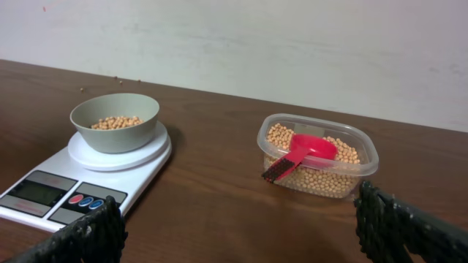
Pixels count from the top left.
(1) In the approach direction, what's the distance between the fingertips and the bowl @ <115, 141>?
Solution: 20.4 cm.
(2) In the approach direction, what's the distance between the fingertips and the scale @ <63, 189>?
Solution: 16.3 cm.
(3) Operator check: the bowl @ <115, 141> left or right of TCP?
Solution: My answer: left.
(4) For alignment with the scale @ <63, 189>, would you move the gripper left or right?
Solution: Left, judging by the image.
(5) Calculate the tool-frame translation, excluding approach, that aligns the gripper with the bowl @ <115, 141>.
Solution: It's 15.4 cm to the left and 7.1 cm down.
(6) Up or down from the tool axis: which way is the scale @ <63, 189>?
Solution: It's down.
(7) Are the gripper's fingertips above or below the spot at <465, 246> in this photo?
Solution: The gripper's fingertips appear above the spot at <465, 246> in the photo.
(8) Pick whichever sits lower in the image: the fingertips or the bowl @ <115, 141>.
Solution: In the image, the fingertips appear lower than the bowl @ <115, 141>.
